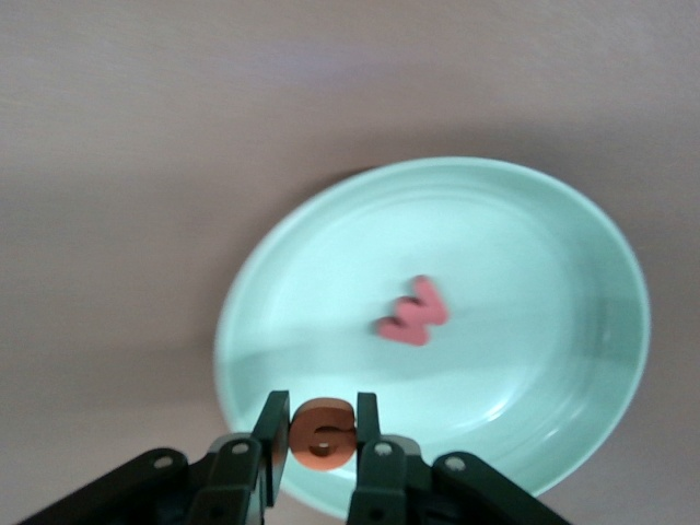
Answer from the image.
point column 357, row 385 to the green plate at pixel column 570, row 219 straight line (metres): 0.13
point column 349, row 273 to point column 637, row 363 straight line (metres): 0.15
point column 45, row 499 to point column 544, row 334 straight line (metres): 0.30
point column 292, row 21 to point column 481, row 245 straight line (metres): 0.13
the green plate at pixel column 570, row 219 distance from viewpoint (metres): 0.18
